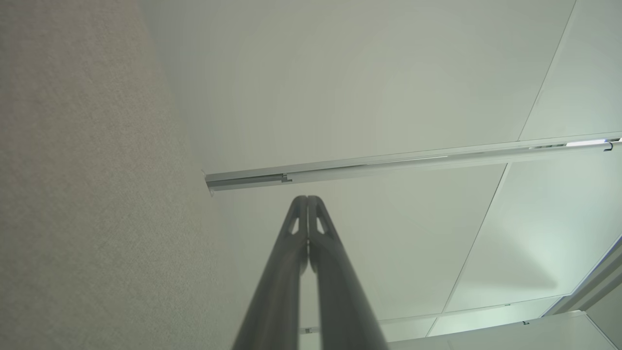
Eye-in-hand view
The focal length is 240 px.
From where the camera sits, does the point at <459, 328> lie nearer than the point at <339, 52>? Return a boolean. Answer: False
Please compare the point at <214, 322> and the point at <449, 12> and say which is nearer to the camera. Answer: point at <214, 322>
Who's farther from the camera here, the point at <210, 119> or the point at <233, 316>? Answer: point at <210, 119>
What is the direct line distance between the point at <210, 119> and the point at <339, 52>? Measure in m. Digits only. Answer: 0.373
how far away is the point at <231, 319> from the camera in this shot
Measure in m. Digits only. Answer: 0.441
